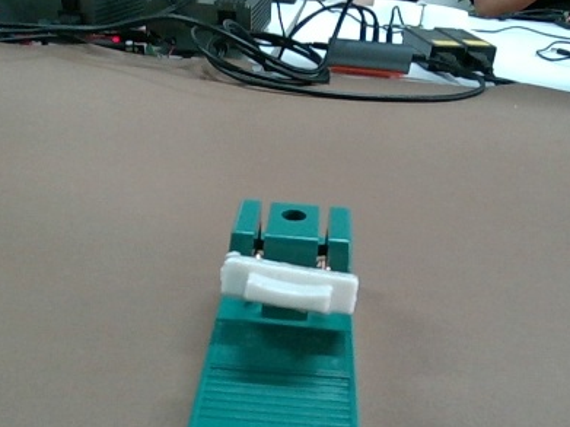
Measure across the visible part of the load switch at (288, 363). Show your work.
Real size ~ 4.3 cm
Edge pixels: (203, 363), (354, 363)
Apparent size = 354 - 203 = 151 px
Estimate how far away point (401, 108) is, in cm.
50.0
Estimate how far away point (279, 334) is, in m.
0.171
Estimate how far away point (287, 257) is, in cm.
18.8
